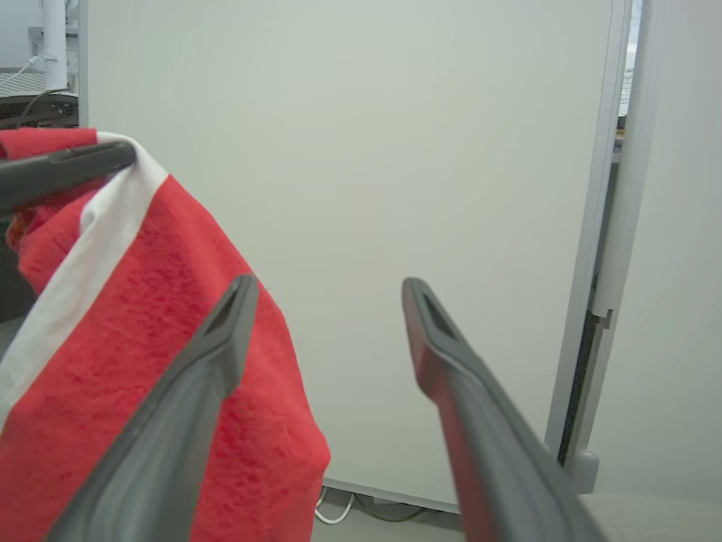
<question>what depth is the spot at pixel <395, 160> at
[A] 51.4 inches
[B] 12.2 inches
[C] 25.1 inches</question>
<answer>C</answer>
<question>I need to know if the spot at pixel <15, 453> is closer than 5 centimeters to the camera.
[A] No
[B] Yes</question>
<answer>A</answer>
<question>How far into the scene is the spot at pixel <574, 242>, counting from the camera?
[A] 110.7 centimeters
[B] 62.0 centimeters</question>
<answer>B</answer>
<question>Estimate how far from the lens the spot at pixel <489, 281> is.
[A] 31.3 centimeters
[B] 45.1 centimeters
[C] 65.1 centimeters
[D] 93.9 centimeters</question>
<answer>C</answer>
